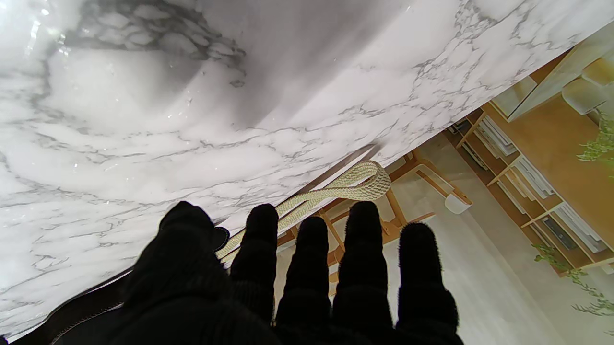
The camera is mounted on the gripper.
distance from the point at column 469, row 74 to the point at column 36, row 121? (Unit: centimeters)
Roughly 34.4 cm.
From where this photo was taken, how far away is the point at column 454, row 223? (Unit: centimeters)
That's 61.2 cm.
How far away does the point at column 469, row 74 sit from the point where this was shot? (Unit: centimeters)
It's 27.5 cm away.
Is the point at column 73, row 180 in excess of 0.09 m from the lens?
Yes.
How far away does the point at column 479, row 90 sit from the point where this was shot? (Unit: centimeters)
Around 33.8 cm.
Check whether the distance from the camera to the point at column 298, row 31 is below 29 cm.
Yes.
